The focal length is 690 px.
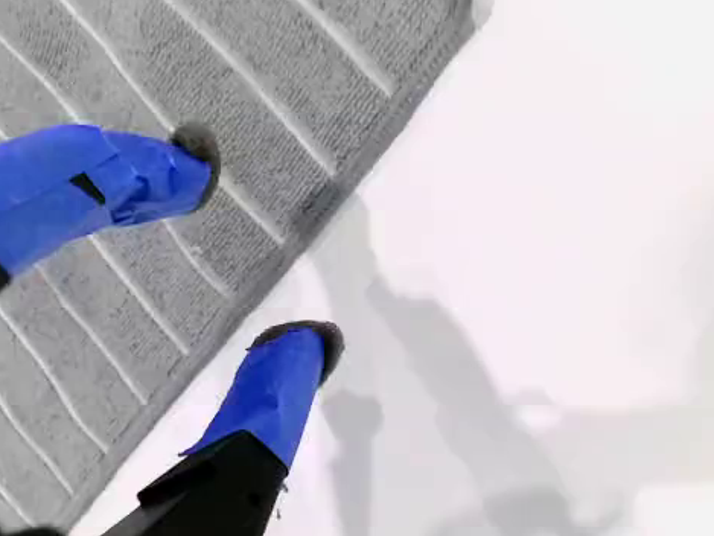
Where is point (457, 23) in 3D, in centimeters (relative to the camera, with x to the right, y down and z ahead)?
(2.4, -5.9, 16.6)

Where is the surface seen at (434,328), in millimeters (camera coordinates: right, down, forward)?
(20, 16, 180)

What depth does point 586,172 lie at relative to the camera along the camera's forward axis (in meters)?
0.160

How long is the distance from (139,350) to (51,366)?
0.044 meters

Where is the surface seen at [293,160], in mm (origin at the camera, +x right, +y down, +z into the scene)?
(-18, -29, 188)

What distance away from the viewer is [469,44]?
167 millimetres

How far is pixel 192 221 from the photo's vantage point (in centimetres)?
20.8

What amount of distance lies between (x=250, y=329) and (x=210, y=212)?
0.037 m

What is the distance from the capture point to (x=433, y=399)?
183 millimetres

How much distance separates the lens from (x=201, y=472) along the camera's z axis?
0.312ft

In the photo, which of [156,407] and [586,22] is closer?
[586,22]

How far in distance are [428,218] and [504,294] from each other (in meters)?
0.027

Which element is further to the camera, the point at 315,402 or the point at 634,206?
the point at 315,402

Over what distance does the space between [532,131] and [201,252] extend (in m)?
0.103

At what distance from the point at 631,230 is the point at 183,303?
0.131 metres

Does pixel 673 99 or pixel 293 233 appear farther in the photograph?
pixel 293 233

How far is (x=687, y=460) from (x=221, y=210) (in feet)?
0.452

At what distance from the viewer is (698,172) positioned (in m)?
0.150

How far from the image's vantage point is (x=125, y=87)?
21.1 cm

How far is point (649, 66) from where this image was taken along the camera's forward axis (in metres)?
0.151

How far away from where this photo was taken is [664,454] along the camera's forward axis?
0.161 meters
